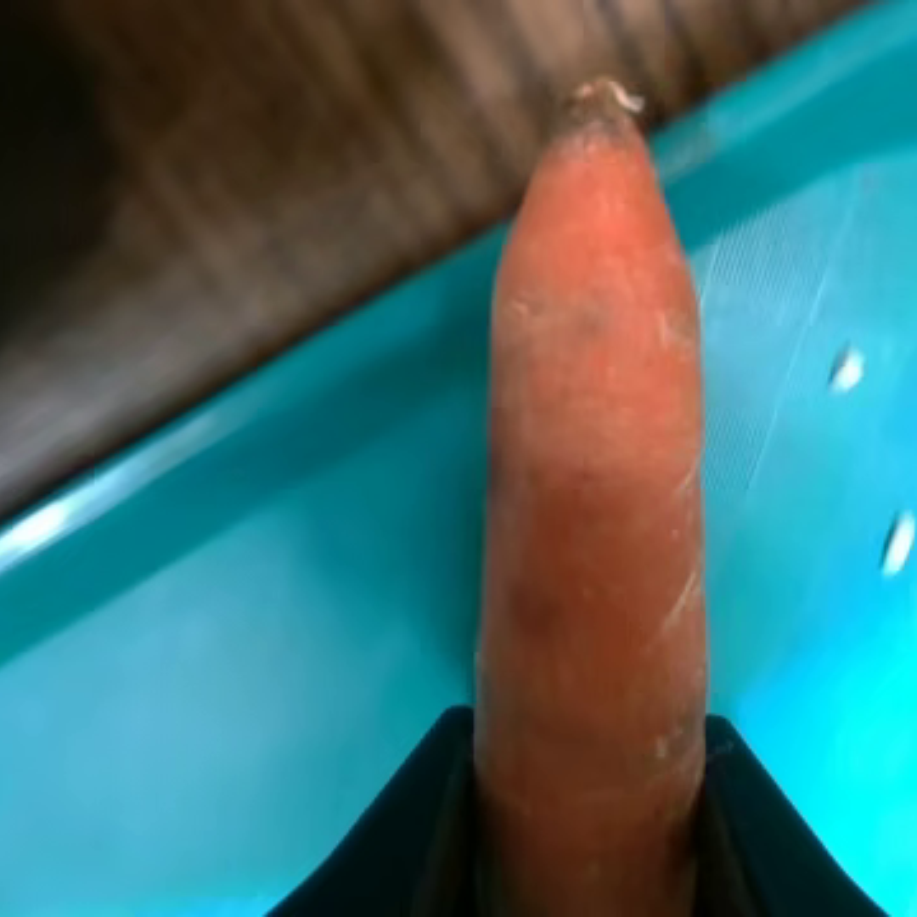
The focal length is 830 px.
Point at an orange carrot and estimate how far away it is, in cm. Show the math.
Location: (592, 661)
Endpoints: (490, 497), (698, 503)
Span in pixels = sqrt((698 - 490)**2 + (503 - 497)**2) = 208 px
Actual span ~ 1.7 cm
Distance = focal length * actual span / span in pixels = 830 * 1.7 / 208 = 6.8 cm
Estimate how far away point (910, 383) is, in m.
0.100
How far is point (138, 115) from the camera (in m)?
0.078
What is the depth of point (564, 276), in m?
0.062
